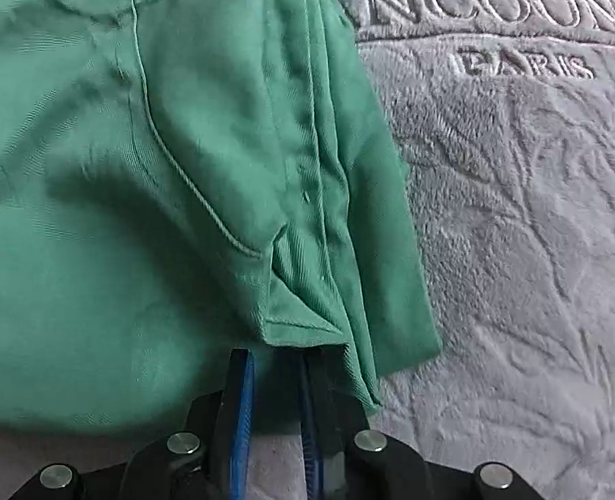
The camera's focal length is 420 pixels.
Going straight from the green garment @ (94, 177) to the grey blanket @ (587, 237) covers 172 mm.
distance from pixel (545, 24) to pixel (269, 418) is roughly 187 mm
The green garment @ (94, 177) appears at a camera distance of 129 mm.
